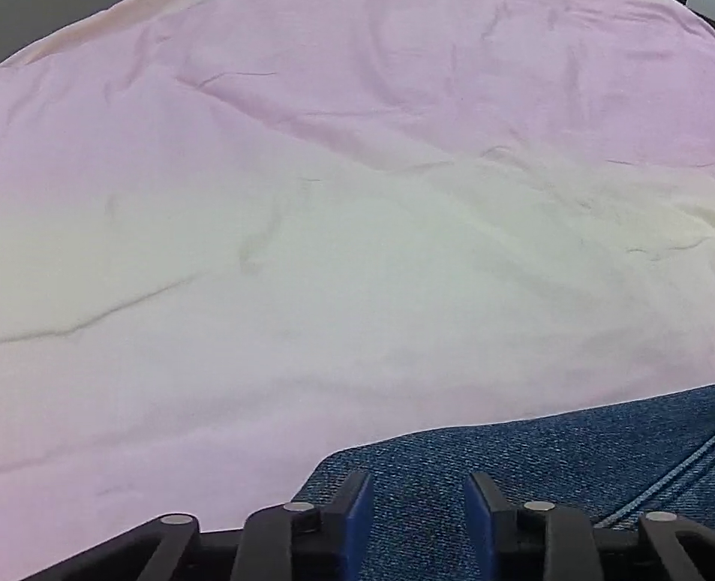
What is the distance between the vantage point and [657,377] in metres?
0.273

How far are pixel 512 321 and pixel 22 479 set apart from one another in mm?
255

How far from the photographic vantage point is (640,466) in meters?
0.167

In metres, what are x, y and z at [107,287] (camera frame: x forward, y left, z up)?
(0.287, 0.138, 0.004)

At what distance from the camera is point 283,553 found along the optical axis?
8.1 centimetres

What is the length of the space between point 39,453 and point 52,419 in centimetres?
1.8

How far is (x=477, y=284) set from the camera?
1.026 ft

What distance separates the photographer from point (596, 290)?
0.323m

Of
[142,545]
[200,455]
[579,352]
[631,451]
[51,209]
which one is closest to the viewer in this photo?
[142,545]

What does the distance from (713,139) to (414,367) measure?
0.507 m

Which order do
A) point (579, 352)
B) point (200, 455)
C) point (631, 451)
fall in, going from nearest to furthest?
point (631, 451), point (200, 455), point (579, 352)

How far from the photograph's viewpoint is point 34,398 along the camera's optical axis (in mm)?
229

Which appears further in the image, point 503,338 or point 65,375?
point 503,338

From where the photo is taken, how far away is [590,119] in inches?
19.70

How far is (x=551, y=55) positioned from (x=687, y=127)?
174mm

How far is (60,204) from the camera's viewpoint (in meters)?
0.345

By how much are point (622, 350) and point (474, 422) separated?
10.8 cm

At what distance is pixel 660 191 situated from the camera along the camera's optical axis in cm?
43.5

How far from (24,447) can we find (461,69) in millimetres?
480

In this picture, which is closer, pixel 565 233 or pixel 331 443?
pixel 331 443

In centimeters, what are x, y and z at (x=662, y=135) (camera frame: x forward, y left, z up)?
(51.1, -31.5, 17.2)

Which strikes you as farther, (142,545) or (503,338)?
(503,338)

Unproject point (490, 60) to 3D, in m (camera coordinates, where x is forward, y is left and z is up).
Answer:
(0.527, -0.129, 0.238)
